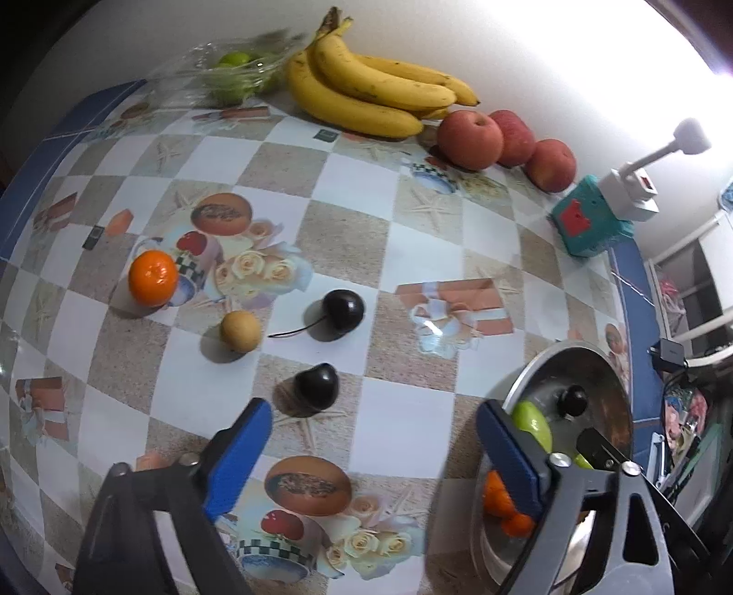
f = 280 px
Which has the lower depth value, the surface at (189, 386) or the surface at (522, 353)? In the depth comparison of the surface at (189, 386) and the surface at (522, 353), the closer one is the surface at (189, 386).
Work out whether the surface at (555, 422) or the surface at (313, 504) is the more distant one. Measured from the camera, the farther of the surface at (555, 422) and the surface at (313, 504) is the surface at (555, 422).
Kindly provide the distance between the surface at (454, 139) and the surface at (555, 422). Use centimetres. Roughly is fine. The Euclidean distance from the surface at (454, 139) to the surface at (555, 422) measures 29 cm.
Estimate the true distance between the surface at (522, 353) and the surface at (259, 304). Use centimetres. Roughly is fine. The surface at (522, 353) and the surface at (259, 304) are 21 cm apart.
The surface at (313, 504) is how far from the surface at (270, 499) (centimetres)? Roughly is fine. The distance from the surface at (270, 499) to the surface at (313, 504) is 3 cm.
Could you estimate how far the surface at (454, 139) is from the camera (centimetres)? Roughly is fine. Measured from the camera, the surface at (454, 139) is 23 cm away.
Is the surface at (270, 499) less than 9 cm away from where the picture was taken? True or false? False
